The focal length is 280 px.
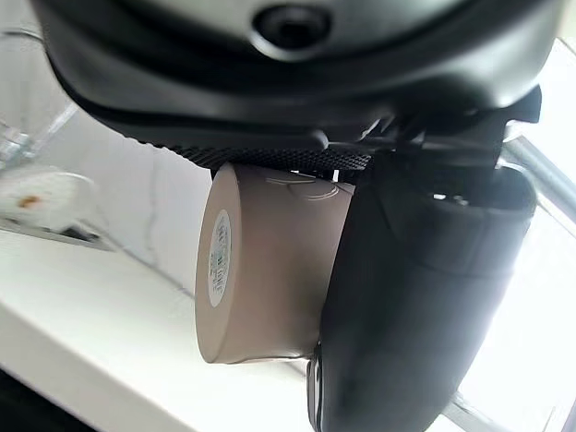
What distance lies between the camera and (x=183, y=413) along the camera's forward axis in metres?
0.21

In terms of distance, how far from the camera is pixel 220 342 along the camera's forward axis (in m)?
0.08

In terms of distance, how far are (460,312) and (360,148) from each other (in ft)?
0.14

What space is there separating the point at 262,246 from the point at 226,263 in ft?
0.05

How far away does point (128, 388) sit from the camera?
0.21 m

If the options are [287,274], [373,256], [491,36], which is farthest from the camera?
[287,274]

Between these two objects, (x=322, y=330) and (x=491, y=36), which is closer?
(x=491, y=36)

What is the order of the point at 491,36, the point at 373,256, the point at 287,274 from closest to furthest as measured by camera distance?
the point at 491,36 → the point at 373,256 → the point at 287,274

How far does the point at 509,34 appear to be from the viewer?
4.2 cm

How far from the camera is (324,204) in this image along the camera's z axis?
9.3cm

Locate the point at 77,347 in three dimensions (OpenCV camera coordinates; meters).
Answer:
(-0.156, 0.098, 0.210)

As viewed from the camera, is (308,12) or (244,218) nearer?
(308,12)

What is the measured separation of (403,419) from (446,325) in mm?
33

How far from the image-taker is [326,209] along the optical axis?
0.09m

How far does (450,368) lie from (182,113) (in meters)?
0.08

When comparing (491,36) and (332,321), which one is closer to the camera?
(491,36)

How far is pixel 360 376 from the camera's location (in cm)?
7.2

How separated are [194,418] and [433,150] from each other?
10.07 inches

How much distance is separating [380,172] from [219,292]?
0.06 metres

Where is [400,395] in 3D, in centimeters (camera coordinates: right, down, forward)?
(2.9, 4.7, 7.0)

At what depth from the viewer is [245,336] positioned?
0.08 metres

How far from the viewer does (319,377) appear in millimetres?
84

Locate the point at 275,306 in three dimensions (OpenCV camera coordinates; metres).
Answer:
(-0.004, 0.027, 0.083)
